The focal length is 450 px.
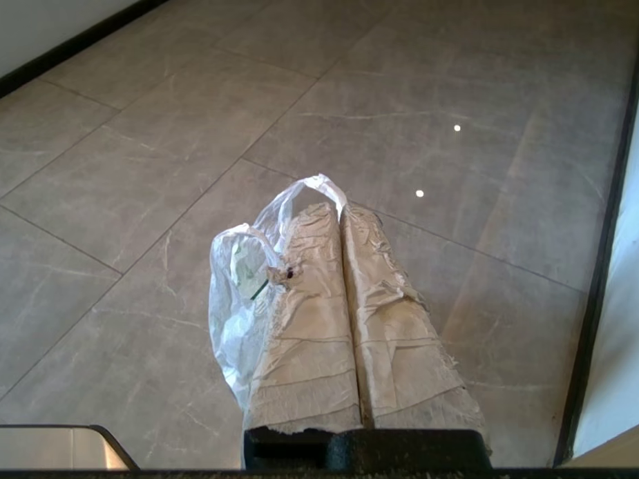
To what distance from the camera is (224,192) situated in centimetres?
104.2

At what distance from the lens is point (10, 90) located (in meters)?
1.291

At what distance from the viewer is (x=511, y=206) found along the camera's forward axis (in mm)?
1037

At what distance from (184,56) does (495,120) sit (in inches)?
38.79

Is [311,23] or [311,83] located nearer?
[311,83]

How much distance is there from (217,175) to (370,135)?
417 mm

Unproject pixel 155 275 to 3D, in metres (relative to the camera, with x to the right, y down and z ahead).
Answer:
(-0.333, 0.073, 0.885)

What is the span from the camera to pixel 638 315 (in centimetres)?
65.9

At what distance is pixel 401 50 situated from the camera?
4.856ft

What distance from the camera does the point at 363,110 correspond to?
4.129 ft

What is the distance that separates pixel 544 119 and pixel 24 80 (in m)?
1.533

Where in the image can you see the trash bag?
[242, 298]

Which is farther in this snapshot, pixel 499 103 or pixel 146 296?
pixel 499 103

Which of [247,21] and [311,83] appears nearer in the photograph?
[311,83]

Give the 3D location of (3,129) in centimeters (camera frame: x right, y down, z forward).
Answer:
(-87.3, -30.4, 118.1)

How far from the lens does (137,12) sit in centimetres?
160.0

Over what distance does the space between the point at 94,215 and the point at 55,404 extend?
433mm

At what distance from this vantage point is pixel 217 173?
42.56 inches
